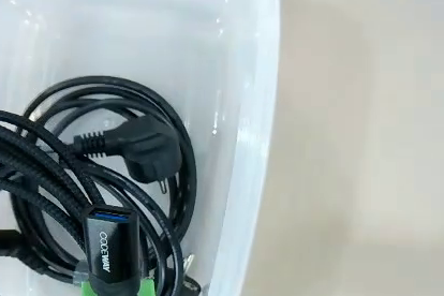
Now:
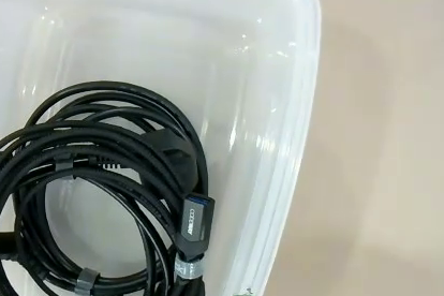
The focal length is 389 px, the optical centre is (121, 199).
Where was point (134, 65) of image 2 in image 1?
[116, 60]
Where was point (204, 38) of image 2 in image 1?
[180, 27]
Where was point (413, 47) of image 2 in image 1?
[389, 17]
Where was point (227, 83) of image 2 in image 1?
[207, 68]
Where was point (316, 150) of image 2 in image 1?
[301, 126]
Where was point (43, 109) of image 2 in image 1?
[32, 108]
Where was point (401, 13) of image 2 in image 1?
out of view
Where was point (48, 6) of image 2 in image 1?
[31, 11]
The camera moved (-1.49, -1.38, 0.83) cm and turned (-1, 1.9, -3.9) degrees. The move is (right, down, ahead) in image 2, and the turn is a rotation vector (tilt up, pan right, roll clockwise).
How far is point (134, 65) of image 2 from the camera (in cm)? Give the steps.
Match in image 1: (116, 60)
Lens distortion: too large to triangulate
Depth by eye ≈ 27.2 cm
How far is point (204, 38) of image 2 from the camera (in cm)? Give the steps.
Match in image 1: (180, 27)
Lens distortion: too large to triangulate
Depth by eye ≈ 25.4 cm
